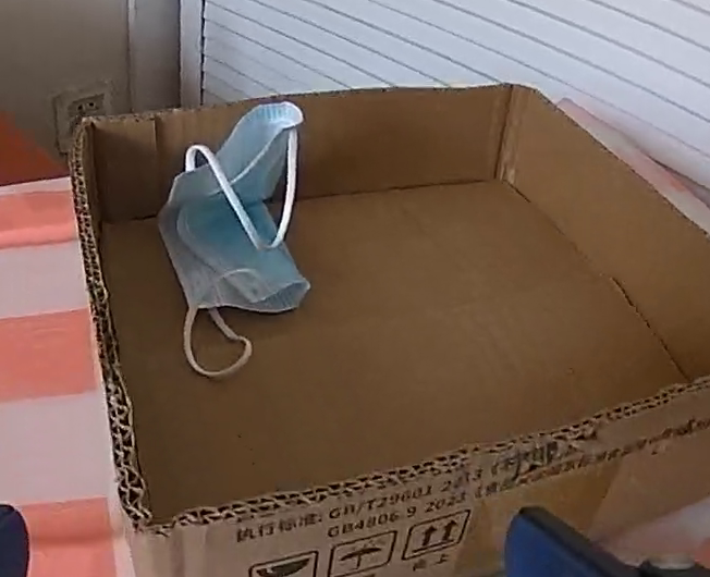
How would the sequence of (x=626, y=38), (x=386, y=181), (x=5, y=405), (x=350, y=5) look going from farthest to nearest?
(x=350, y=5)
(x=626, y=38)
(x=386, y=181)
(x=5, y=405)

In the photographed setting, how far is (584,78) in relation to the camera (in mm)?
609

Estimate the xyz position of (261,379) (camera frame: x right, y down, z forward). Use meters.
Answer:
(-0.037, 0.036, 0.320)

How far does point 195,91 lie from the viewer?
1.046 m

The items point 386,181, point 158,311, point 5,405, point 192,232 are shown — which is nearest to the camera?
point 5,405

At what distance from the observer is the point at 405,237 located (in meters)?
0.419

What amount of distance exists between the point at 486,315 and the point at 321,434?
0.358ft

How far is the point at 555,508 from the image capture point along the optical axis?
0.826 feet

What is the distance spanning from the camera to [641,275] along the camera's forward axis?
373 millimetres

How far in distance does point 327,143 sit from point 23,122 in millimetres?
688

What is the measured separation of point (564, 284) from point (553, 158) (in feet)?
0.257

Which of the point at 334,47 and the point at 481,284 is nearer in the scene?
the point at 481,284

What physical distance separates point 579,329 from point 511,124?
0.482 ft

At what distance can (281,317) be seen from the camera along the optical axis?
1.159ft

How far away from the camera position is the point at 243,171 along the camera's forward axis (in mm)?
336

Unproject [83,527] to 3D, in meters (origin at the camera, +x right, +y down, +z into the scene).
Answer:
(-0.096, 0.085, 0.270)

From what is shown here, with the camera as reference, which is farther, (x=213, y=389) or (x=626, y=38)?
(x=626, y=38)

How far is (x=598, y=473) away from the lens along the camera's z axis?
0.812 ft

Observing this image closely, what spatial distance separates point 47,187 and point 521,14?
15.84 inches

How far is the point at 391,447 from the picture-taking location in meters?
0.300

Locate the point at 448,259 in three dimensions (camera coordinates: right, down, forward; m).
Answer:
(0.047, -0.014, 0.405)

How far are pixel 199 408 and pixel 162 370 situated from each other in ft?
0.086

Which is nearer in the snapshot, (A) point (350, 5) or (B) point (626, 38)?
(B) point (626, 38)
